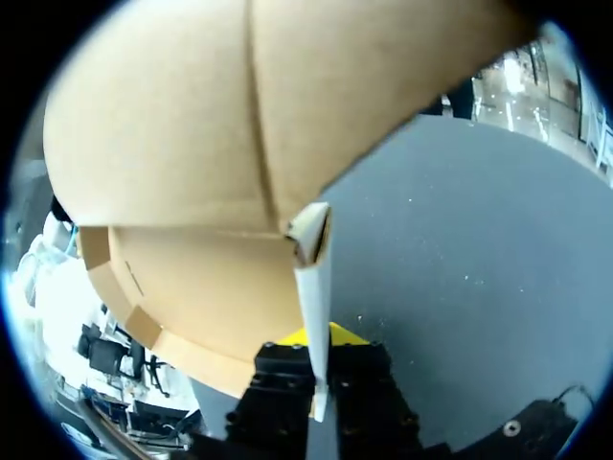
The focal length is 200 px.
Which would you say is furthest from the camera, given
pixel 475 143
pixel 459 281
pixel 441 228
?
pixel 475 143

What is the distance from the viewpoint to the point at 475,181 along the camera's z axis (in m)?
0.191

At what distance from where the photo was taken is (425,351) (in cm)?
13.0

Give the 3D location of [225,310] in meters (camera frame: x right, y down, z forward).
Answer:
(-0.064, 0.044, 0.120)

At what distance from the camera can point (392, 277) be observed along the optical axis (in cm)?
18.3

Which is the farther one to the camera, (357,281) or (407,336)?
(357,281)

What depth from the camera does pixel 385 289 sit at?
179 mm

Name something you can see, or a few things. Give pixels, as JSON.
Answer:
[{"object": "brown panels", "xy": [182, 144]}]

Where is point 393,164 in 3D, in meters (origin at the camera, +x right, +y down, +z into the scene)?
(0.114, -0.127, 0.281)

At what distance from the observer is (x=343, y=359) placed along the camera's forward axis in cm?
7.1

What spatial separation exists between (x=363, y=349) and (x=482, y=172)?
0.889ft

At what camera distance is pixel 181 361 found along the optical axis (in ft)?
0.455

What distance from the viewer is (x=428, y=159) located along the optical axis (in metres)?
0.252

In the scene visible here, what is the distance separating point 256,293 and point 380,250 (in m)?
0.143

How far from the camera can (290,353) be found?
0.240 ft

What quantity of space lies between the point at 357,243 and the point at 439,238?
92 mm

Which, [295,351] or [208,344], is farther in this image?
[208,344]

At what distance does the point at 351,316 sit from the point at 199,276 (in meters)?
0.135
